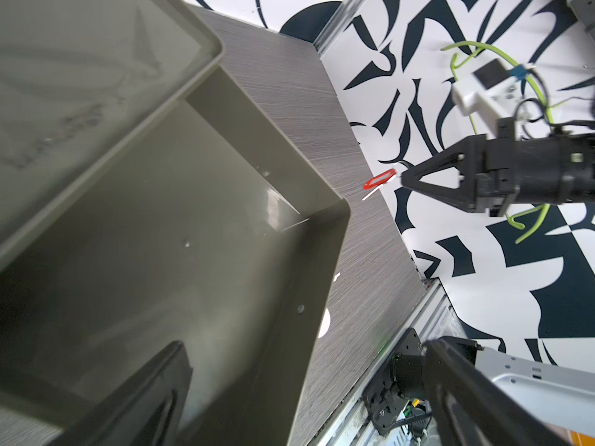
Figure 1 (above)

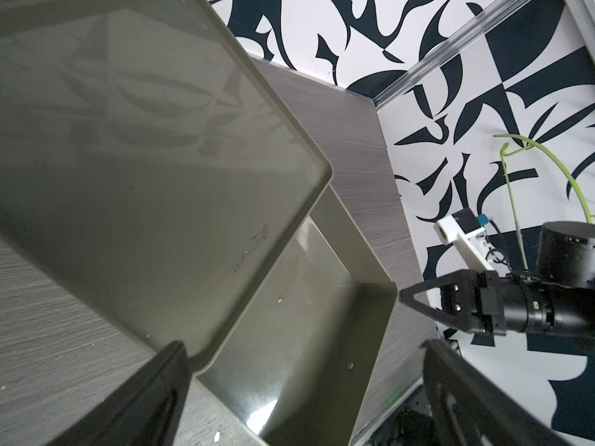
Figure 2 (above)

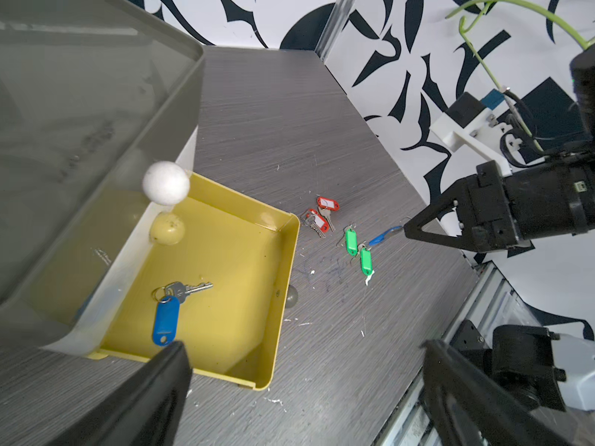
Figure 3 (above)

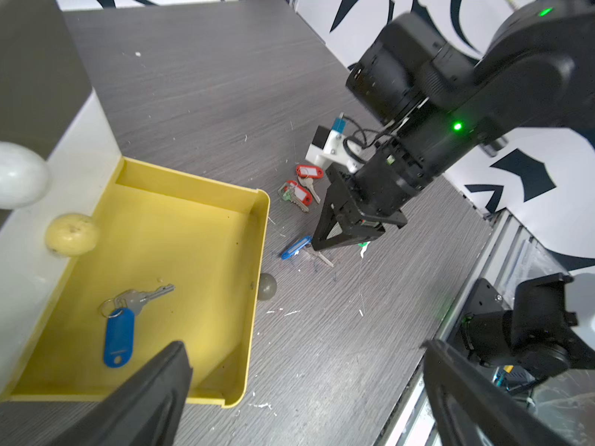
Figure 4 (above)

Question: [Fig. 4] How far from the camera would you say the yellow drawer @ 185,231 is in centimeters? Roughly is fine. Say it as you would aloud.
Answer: Thirty-one centimetres.

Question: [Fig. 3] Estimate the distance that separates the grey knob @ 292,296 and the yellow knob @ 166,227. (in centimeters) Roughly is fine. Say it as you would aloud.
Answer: Eighteen centimetres.

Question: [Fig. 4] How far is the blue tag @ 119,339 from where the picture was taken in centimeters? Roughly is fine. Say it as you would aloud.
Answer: Twenty-five centimetres.

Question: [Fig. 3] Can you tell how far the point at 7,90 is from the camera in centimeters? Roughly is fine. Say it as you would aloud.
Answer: Twelve centimetres.

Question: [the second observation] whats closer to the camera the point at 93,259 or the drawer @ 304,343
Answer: The point at 93,259.

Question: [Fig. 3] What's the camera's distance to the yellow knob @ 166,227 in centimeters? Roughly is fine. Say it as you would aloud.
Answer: Twenty-two centimetres.

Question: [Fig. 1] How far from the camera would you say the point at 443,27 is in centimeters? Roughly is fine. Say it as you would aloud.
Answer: Fifty-five centimetres.

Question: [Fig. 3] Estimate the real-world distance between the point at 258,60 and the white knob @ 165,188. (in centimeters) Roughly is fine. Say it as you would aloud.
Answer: Fifty-six centimetres.

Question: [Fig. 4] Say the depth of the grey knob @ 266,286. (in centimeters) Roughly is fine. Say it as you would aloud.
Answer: Twenty-eight centimetres.

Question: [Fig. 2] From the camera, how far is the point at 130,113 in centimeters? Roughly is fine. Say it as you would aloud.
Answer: Sixteen centimetres.

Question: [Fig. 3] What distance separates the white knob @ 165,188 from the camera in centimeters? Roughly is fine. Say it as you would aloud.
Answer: Sixteen centimetres.

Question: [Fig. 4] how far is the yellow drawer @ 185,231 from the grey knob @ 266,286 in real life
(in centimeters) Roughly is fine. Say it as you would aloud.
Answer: Twelve centimetres.

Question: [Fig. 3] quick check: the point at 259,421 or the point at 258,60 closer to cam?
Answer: The point at 259,421.

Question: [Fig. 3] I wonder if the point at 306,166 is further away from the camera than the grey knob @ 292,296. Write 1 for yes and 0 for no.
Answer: 1

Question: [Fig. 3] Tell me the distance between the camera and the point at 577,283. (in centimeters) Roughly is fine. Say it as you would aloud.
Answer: Fifty-two centimetres.

